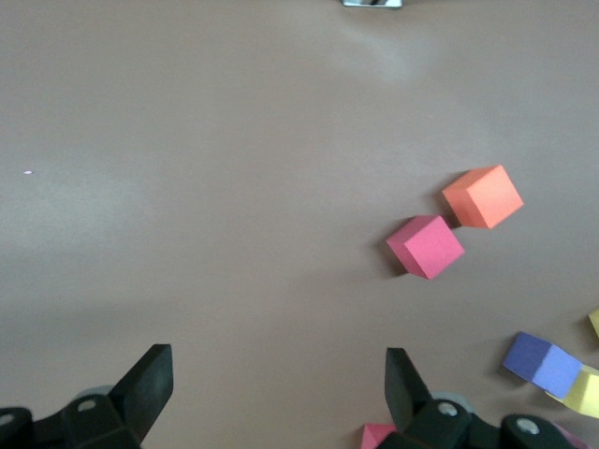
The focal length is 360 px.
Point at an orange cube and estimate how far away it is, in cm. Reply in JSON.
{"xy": [482, 196], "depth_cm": 46.7}
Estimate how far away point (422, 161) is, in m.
0.515
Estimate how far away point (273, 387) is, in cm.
49.5
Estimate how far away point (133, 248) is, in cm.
45.7
